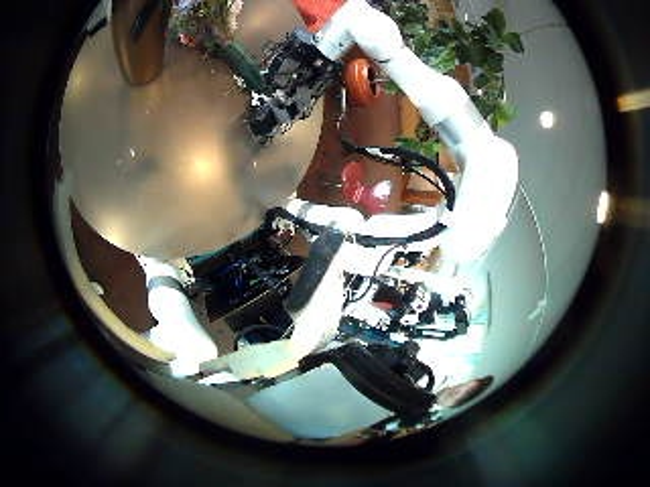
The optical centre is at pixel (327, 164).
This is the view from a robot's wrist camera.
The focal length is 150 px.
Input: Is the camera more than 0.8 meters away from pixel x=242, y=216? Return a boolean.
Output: False
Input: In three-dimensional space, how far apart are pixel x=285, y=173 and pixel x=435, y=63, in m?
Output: Roughly 1.054 meters.
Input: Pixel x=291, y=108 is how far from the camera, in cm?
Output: Roughly 36.4 centimeters.
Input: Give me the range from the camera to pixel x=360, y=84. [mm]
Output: Roughly 1670 millimeters.
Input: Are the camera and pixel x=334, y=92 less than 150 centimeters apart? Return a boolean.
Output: False
